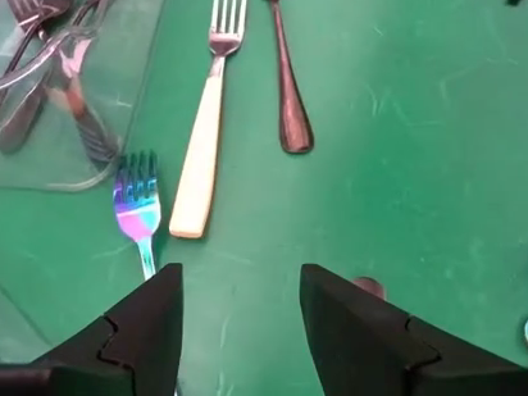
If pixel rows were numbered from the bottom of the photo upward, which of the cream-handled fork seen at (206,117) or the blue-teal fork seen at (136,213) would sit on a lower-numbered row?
the blue-teal fork
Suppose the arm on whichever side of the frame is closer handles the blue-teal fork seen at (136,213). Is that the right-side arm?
no
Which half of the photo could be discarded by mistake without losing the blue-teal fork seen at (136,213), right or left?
right
